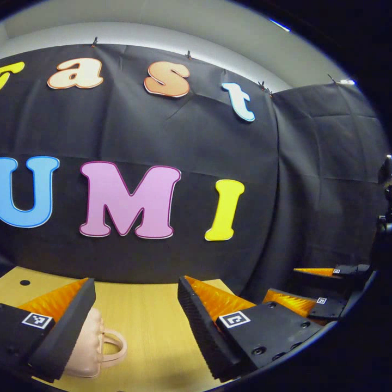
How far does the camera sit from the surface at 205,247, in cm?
65.6 centimeters.
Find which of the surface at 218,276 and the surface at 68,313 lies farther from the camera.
The surface at 218,276.
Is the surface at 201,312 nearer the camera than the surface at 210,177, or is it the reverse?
The surface at 201,312.
